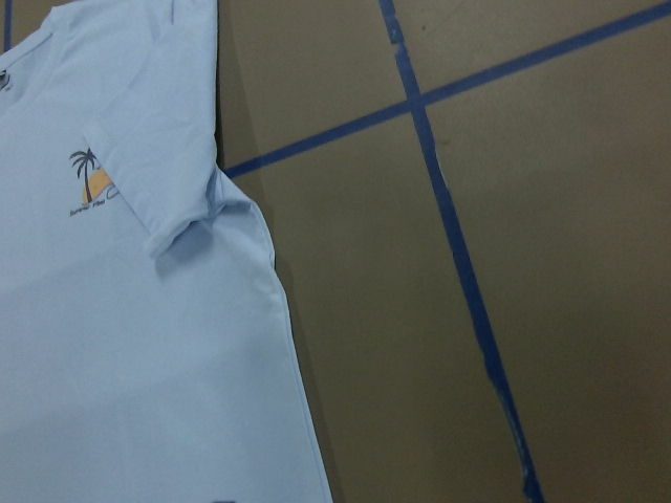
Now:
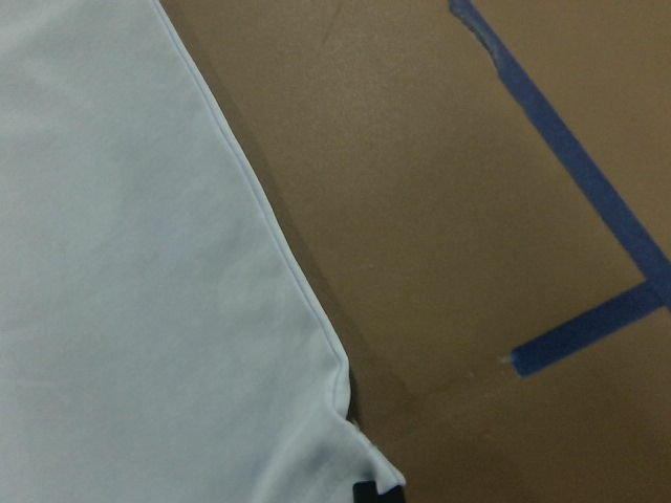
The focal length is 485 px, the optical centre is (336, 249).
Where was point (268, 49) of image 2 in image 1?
[376, 456]
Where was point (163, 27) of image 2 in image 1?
[300, 397]
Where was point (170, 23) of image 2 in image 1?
[306, 395]
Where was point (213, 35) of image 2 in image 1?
[337, 421]
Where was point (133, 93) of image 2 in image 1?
[272, 449]
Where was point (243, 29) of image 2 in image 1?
[360, 428]
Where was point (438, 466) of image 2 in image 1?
out of view
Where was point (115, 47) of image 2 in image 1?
[264, 399]
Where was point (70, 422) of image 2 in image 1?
out of view
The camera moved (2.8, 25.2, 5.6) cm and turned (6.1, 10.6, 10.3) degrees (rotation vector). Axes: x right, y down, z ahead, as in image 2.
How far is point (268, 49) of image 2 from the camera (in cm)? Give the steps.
In image 1: (376, 456)
Lens distortion: small
Without the rotation = (376, 456) rotated by (-6.1, -10.6, -10.3) degrees = (329, 516)
Disparity in y = 516 − 49 = 467 px
Pixels from centre = 516 − 249 = 267 px
Depth = (focal length × move down − pixels from centre × move ahead) / disparity = (485 × 25.2 − 267 × 5.6) / 467 = (12222 − 1495.2) / 467 = 10726.8 / 467 = 23.0 cm
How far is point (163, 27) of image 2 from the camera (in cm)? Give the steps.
In image 1: (300, 397)
Lens distortion: small
Without the rotation = (300, 397) rotated by (-6.1, -10.6, -10.3) degrees = (239, 473)
Disparity in y = 473 − 27 = 446 px
Pixels from centre = 473 − 249 = 224 px
Depth = (focal length × move down − pixels from centre × move ahead) / disparity = (485 × 25.2 − 224 × 5.6) / 446 = (12222 − 1254.4) / 446 = 10967.6 / 446 = 24.6 cm
